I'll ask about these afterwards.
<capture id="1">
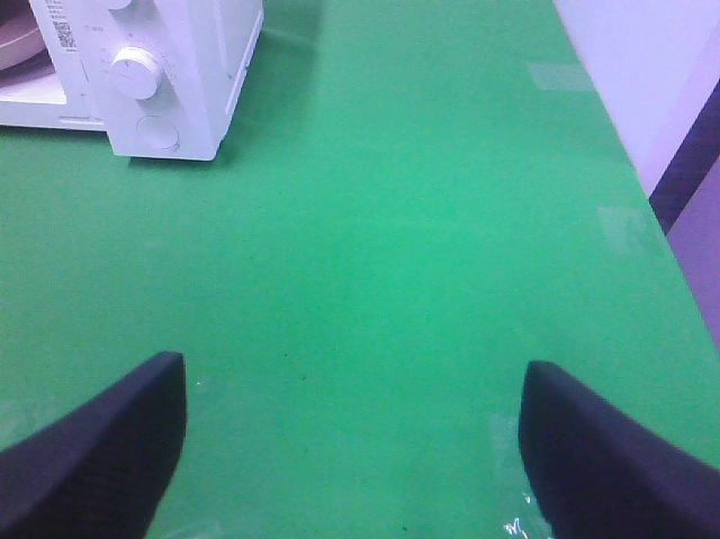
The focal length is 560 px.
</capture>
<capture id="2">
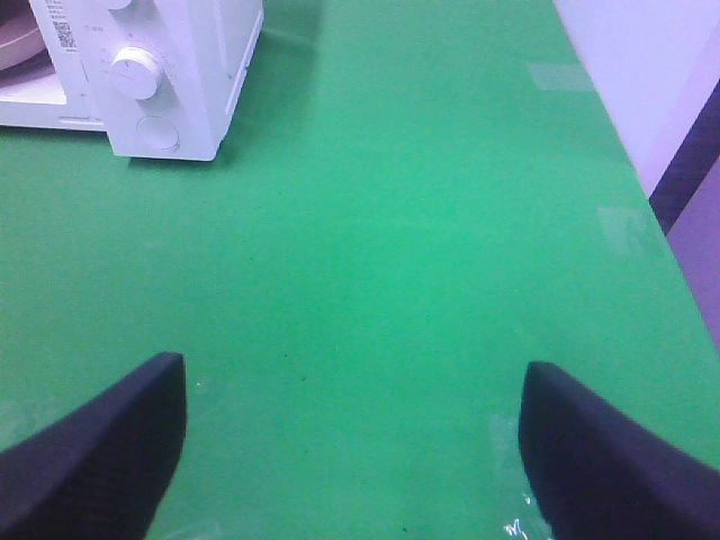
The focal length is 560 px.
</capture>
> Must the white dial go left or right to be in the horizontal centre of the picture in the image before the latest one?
right
